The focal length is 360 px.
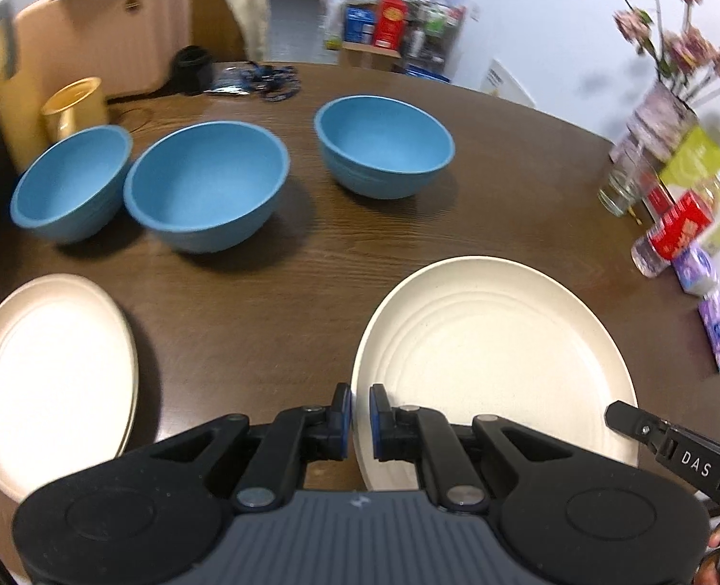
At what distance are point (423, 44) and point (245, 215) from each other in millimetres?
2111

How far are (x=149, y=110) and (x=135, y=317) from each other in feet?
1.210

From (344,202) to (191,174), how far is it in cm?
17.1

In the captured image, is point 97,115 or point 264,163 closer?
point 264,163

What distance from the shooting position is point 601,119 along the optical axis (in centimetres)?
77.0

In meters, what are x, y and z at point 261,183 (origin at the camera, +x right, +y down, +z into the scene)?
(-0.097, -0.108, 0.334)

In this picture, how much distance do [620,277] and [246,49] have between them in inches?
32.89

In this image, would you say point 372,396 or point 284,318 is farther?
point 284,318

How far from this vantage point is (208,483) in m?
0.061

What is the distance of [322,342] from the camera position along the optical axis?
0.976 feet

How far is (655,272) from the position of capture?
430mm

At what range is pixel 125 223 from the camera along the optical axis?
1.057ft

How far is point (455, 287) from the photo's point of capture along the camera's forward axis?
209 mm

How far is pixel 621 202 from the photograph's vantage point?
0.487 m

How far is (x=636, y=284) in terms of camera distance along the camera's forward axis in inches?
16.85

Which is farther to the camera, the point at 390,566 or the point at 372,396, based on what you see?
the point at 372,396

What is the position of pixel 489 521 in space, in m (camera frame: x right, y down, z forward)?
(0.023, 0.041, 0.051)

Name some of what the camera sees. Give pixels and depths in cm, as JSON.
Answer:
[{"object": "bench", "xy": [316, 273], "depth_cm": 33.2}]
